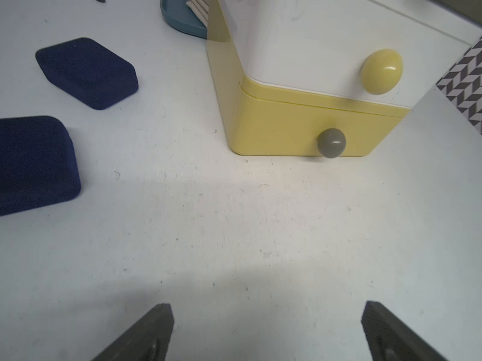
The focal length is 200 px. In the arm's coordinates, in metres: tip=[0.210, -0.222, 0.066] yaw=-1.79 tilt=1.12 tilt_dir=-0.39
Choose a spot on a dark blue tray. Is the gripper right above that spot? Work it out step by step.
Dark blue tray: pixel (179, 16)
Going straight down, the gripper lands at: (232, 320)
Offset right in the image: about -0.110 m
Offset up in the image: about 0.361 m
Image right, in the arm's axes = (cos(yaw), sin(yaw)) = (cos(-1.79), sin(-1.79)) = (-0.217, -0.976)
Image up, in the arm's axes = (-sin(yaw), cos(yaw)) = (0.976, -0.217)
Move = offset right * image right + offset up * image up = -0.110 * (-0.217, -0.976) + 0.361 * (0.976, -0.217) = (0.376, 0.029) m
Target = tip + move = (0.210, -0.222) + (0.376, 0.029) = (0.586, -0.193) m
Length of the move = sqrt(0.376^2 + 0.029^2) = 0.377 m
Lined up (within 0.02 m)? 0.377 >= 0.02, so no
